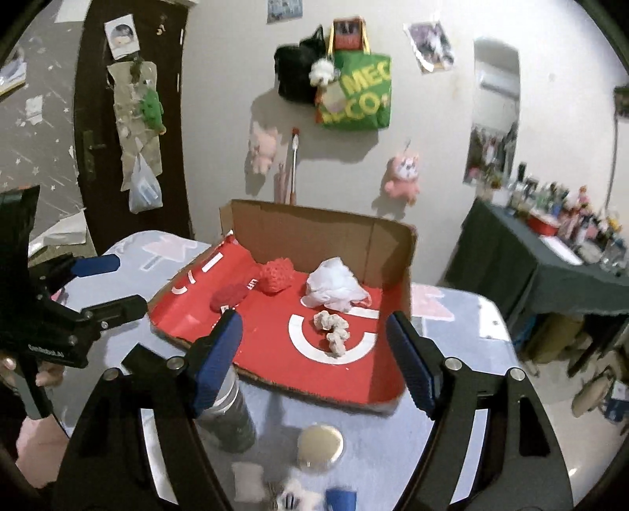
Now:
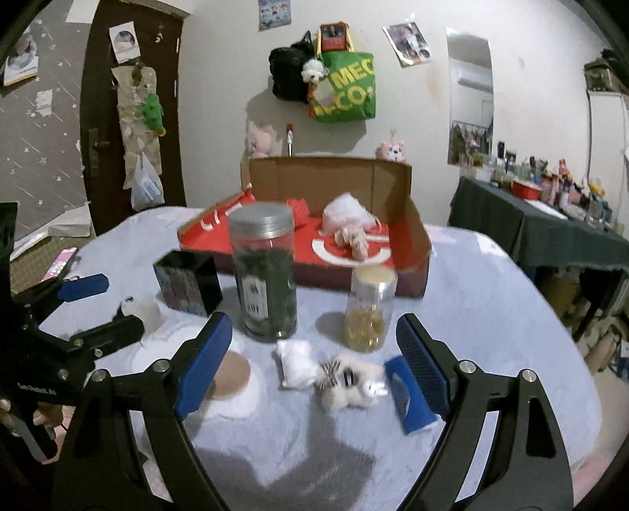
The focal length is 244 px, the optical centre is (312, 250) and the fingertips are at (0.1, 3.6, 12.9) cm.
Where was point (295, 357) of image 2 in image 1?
[246, 481]
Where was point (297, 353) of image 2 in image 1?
[248, 477]
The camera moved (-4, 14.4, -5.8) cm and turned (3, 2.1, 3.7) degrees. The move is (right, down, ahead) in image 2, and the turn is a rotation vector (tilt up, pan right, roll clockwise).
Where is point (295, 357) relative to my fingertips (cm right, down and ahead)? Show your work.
In image 1: (246, 481)
Lens distortion: too large to triangulate
Depth ~ 18.9 cm
Right of the camera ~ -1.4 cm
Down from the camera ~ 8.9 cm
From the fingertips = (right, down, depth) - fingertips = (-1.4, 8.9, 18.9) - (0.1, 3.6, 12.9) = (-1.5, 5.3, 6.0) cm
Between the fingers? no
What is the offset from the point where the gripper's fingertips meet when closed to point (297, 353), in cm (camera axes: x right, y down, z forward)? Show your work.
In image 1: (248, 477)
Lens distortion: too large to triangulate
Depth ~ 19.3 cm
Right of the camera ~ -1.2 cm
Down from the camera ~ 8.7 cm
From the fingertips = (right, down, depth) - fingertips = (-1.2, 8.7, 19.3) - (0.1, 3.6, 12.9) = (-1.3, 5.1, 6.4) cm
Between the fingers? no
